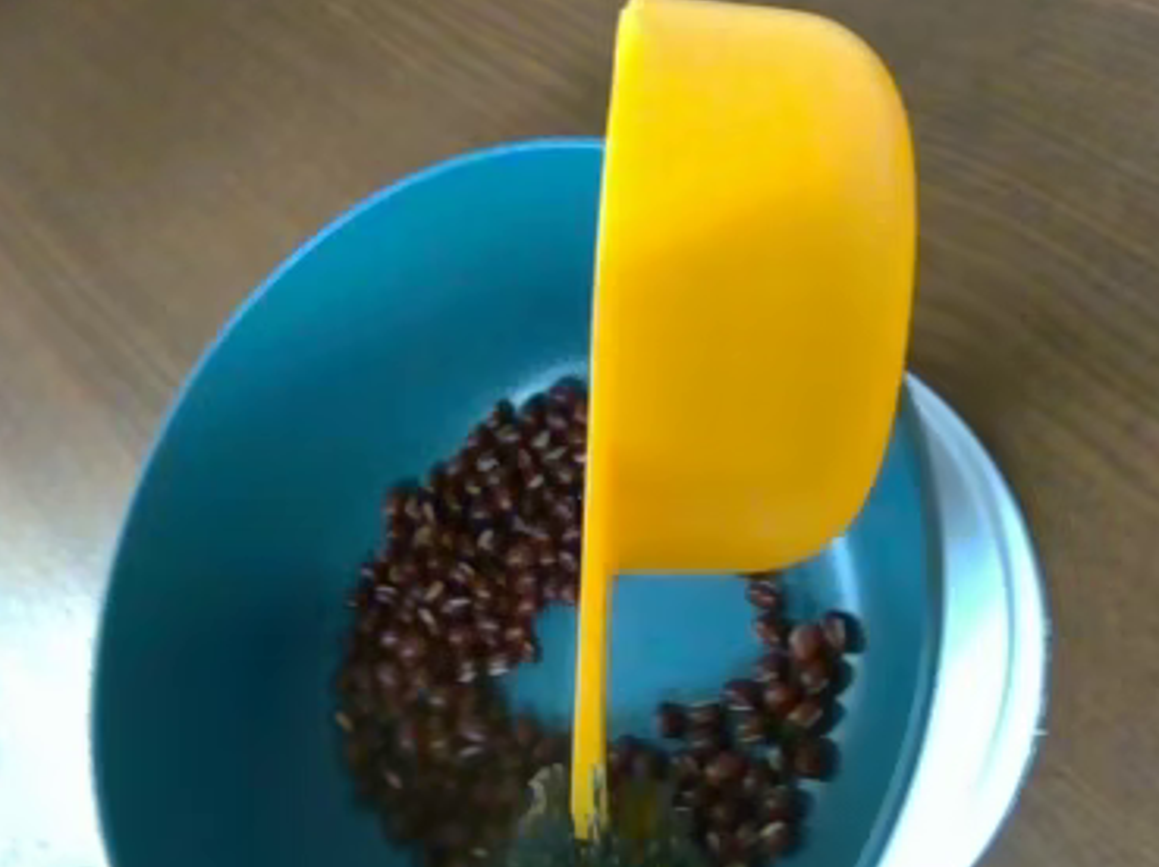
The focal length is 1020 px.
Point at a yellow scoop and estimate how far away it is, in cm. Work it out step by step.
Location: (761, 208)
Edges: (592, 413), (886, 435)
Span in the image = sqrt((886 - 592)**2 + (435 - 413)**2) = 295 px
True span ~ 3.1 cm
Distance = focal length * true span / span in the image = 1020 * 3.1 / 295 = 10.7 cm
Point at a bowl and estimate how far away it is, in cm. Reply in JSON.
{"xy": [419, 318], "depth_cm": 22.6}
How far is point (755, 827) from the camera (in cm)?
19.9
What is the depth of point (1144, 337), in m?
0.233
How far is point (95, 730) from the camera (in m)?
0.186
